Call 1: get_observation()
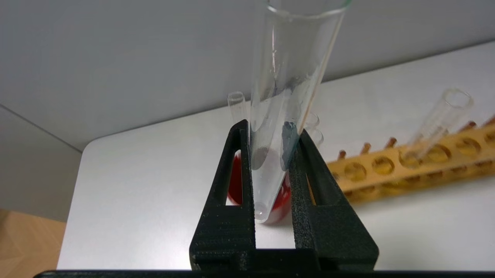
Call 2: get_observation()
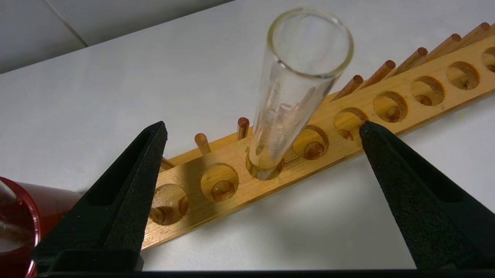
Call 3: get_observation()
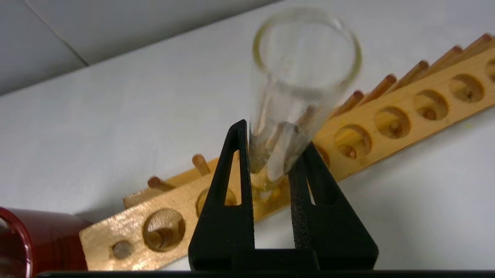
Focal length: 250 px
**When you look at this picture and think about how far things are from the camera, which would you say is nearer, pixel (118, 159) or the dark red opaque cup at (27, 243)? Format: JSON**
{"value": "dark red opaque cup at (27, 243)"}

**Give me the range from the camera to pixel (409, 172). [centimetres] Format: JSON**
{"value_cm": 23.1}

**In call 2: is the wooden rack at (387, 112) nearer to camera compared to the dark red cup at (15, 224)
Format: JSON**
{"value": false}

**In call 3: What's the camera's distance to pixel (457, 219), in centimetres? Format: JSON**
{"value_cm": 21.6}

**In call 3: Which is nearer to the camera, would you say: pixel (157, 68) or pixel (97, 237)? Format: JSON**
{"value": "pixel (97, 237)"}

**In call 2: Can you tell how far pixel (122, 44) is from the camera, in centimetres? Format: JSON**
{"value_cm": 26.9}

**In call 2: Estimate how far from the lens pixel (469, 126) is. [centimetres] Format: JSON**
{"value_cm": 25.0}

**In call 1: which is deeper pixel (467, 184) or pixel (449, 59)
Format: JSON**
{"value": "pixel (449, 59)"}

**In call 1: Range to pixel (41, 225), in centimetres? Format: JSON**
{"value_cm": 133.8}

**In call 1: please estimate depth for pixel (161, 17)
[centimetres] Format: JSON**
{"value_cm": 30.8}

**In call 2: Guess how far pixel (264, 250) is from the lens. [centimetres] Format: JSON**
{"value_cm": 21.0}

